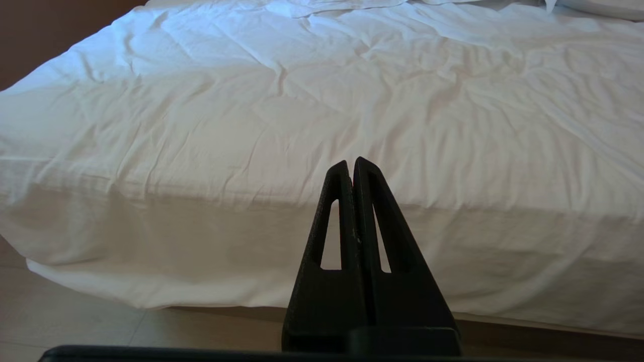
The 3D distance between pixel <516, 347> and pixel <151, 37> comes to 111.2 centimeters.
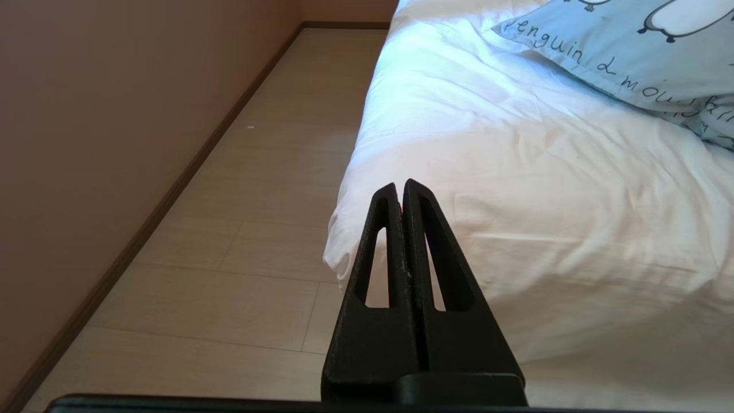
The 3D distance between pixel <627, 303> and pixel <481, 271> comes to 14.8 centimeters.
